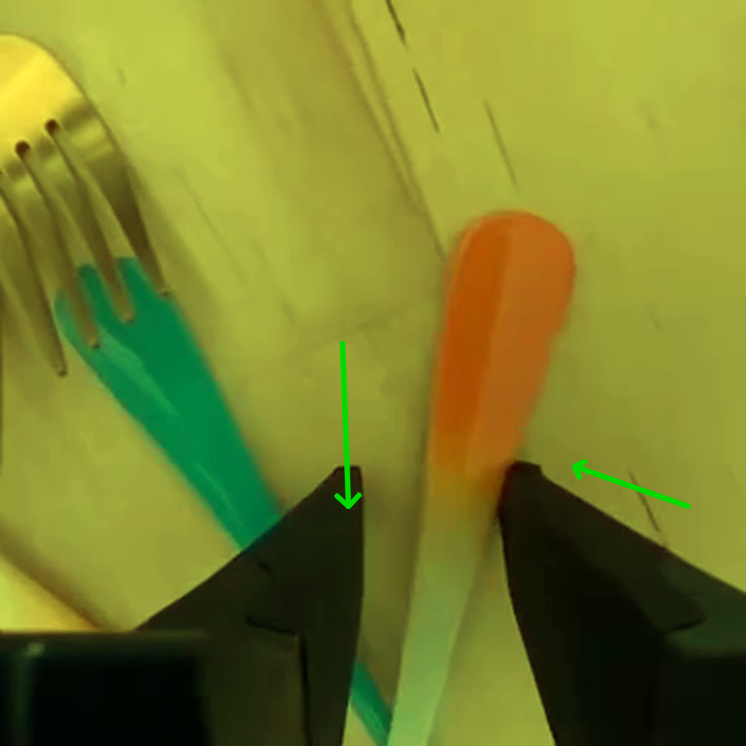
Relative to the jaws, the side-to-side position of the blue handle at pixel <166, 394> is 1.8 inches to the left.
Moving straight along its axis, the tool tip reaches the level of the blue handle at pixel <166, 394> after 0.2 inches.
